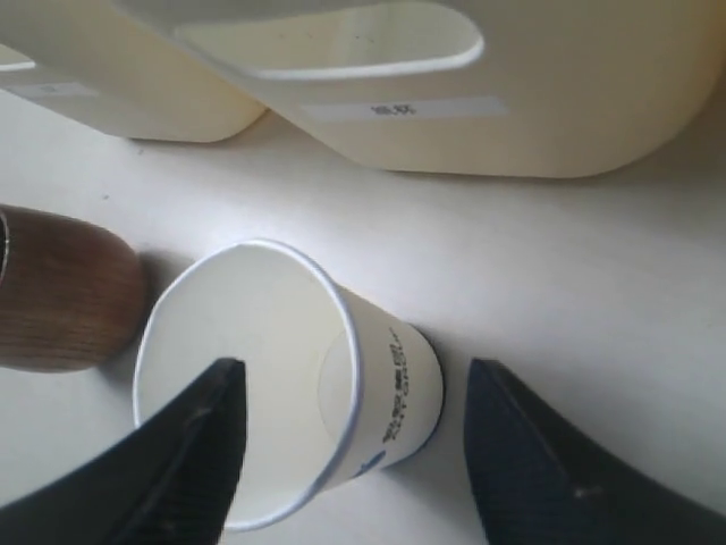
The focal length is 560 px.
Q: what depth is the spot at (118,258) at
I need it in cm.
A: 26.9 cm
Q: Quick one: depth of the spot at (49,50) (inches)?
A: 8.2 in
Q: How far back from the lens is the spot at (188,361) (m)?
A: 0.173 m
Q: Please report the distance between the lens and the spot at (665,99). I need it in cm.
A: 15.2 cm
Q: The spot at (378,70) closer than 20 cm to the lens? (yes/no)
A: Yes
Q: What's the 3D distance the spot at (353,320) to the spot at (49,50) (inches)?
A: 6.4 in
